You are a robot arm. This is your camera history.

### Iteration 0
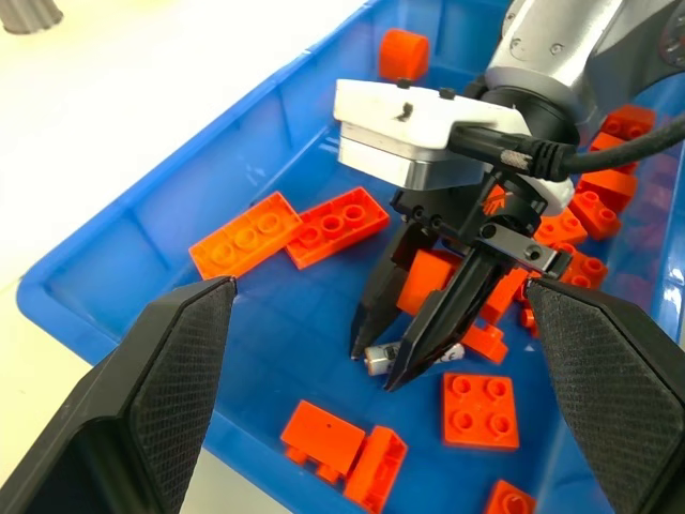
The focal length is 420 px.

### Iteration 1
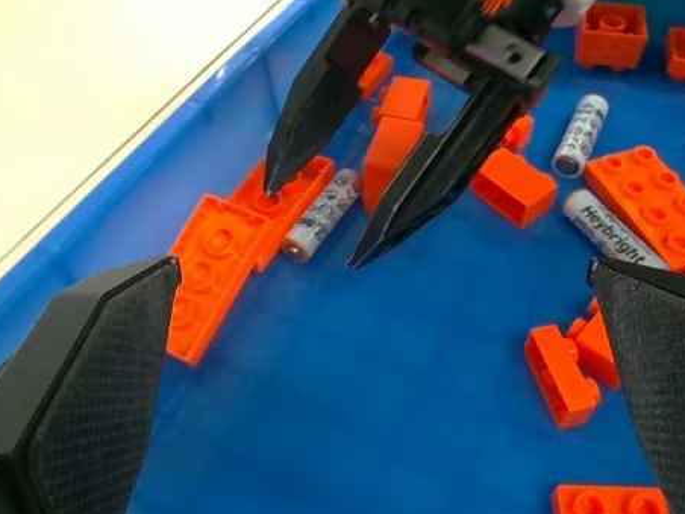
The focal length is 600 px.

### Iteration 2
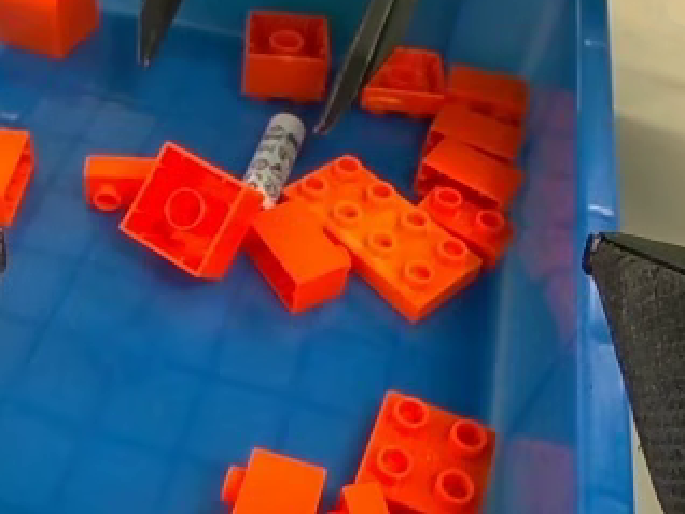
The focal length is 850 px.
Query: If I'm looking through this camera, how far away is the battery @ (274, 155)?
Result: 28.0cm.
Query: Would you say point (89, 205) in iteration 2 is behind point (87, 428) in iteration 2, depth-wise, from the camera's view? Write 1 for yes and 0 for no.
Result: 1
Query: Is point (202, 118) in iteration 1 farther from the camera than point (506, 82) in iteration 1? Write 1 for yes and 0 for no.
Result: 1
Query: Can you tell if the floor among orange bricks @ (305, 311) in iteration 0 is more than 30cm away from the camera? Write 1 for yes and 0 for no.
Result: 0
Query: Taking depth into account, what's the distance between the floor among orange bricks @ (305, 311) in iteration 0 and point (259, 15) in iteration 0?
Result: 36.9cm.
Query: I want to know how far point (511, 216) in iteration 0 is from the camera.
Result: 16.2cm.
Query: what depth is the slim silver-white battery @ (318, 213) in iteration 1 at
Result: 24.3cm.
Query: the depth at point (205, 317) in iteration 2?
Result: 24.8cm.
